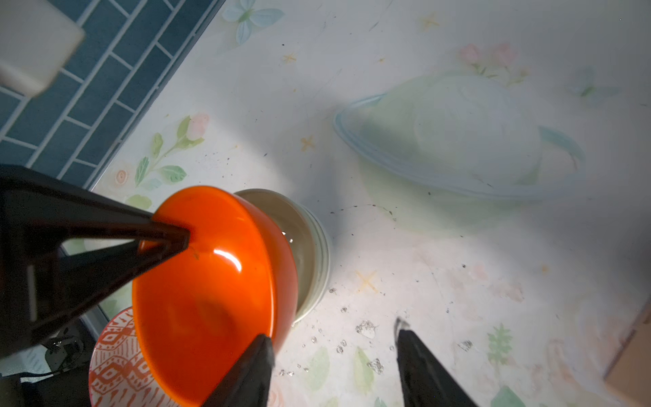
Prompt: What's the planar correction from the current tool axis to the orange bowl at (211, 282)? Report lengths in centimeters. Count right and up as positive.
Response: -8.7, -3.3

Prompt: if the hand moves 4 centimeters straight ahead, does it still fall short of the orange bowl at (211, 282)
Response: Yes

